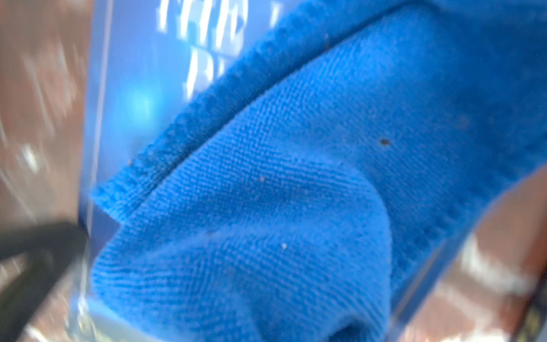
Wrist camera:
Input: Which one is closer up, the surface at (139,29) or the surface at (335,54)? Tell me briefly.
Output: Closer: the surface at (335,54)
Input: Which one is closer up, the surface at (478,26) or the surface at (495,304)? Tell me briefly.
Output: Closer: the surface at (478,26)
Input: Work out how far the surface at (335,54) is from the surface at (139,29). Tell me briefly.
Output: Around 0.078 metres.
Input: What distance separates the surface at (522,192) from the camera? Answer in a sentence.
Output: Its depth is about 0.077 metres.
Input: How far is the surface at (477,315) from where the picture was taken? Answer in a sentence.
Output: I'd say 0.088 metres.
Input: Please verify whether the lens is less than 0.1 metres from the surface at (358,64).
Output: Yes
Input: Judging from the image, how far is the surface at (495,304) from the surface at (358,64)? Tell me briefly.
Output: Best guess: 0.097 metres.
